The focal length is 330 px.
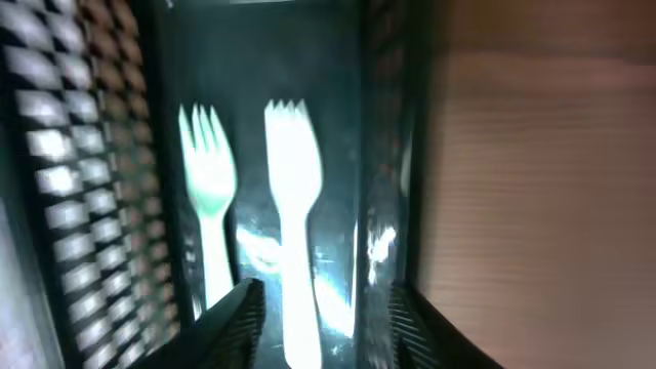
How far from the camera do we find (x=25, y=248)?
12.9 centimetres

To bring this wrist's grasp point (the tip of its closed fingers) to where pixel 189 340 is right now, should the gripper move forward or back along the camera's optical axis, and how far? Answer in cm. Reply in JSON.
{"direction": "back", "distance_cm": 3.1}

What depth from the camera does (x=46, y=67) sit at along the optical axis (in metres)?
0.14

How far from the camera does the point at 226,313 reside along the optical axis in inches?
2.95

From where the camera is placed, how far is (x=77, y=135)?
14.9 centimetres

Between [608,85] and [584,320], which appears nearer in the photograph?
[608,85]

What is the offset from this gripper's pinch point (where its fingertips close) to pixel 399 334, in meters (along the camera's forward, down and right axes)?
(-0.006, 0.006, 0.020)

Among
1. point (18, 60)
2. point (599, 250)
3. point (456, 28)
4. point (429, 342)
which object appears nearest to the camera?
point (429, 342)

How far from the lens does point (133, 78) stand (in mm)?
175

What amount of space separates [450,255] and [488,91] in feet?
0.30

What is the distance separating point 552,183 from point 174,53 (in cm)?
21.5

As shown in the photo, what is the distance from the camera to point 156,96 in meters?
0.18

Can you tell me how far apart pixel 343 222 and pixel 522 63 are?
124 millimetres

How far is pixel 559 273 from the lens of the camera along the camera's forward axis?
19.1 centimetres

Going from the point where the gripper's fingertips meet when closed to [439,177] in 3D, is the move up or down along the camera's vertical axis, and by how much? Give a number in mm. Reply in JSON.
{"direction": "up", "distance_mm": 38}

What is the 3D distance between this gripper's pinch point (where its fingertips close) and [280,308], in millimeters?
124

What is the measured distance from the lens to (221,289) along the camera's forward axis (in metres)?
0.20

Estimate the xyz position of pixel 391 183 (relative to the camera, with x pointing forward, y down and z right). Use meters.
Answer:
(0.185, 0.001, 0.037)

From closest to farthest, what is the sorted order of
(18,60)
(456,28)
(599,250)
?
(18,60) → (456,28) → (599,250)

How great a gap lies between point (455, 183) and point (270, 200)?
10.4cm

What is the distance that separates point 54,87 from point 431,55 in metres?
0.17

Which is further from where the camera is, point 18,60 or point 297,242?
point 297,242

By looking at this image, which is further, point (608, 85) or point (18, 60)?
point (608, 85)

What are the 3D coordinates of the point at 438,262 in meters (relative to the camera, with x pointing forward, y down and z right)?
(0.195, 0.047, 0.067)

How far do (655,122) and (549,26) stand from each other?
7.4 cm

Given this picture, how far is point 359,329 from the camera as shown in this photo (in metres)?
0.21

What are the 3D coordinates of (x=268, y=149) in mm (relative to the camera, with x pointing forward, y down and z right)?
(184, -19, -31)
